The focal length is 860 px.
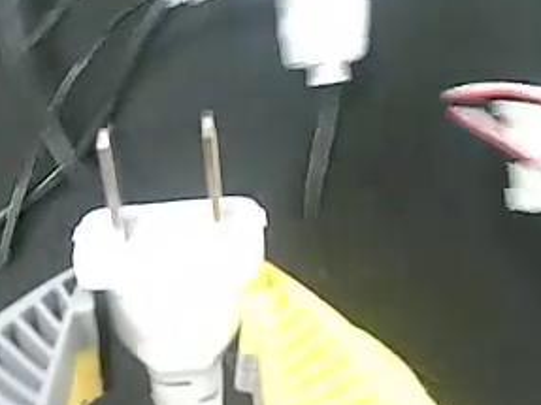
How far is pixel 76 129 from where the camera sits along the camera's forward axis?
31.6cm

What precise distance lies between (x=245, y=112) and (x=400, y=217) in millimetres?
73

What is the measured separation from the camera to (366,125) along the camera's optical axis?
345 mm

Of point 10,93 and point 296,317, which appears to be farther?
point 10,93

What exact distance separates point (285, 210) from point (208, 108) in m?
0.05

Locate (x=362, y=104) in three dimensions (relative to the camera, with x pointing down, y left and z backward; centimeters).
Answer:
(-3.9, -3.7, -34.6)

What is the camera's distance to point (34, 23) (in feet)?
1.05

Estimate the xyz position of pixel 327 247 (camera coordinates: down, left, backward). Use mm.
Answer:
(17, -21, -332)

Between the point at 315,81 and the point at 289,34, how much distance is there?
0.02 metres

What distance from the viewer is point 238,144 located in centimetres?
33.1

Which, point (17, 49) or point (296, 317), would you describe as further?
point (17, 49)

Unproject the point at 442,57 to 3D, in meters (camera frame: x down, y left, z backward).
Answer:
(-0.059, -0.070, -0.357)

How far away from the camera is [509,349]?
343mm

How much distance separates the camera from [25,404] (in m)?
0.10

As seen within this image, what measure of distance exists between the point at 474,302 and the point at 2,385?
0.27 metres

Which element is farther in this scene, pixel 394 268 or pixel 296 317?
pixel 394 268

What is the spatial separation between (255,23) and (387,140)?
70mm

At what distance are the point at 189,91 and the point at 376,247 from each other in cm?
9.4

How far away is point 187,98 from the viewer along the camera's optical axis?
0.33 metres

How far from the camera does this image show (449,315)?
0.34 meters

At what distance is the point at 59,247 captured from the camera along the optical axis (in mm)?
309
